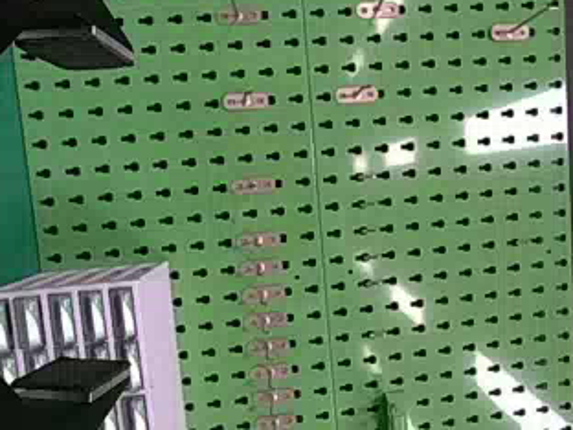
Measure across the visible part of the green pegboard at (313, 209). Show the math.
Actual size ≈ 99.0 cm
Edges: (35, 209), (568, 209)
Apparent size = 568 − 35 = 533 px
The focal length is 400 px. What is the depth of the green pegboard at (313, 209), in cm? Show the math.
Distance = focal length × actual size ÷ apparent size = 400 × 99.0 ÷ 533 = 74.3 cm
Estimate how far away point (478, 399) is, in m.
0.786
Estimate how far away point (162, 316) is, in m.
0.659
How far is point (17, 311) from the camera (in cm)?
54.5
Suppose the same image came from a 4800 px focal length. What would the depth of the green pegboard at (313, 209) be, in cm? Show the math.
Distance = focal length × actual size ÷ apparent size = 4800 × 99.0 ÷ 533 = 891.6 cm
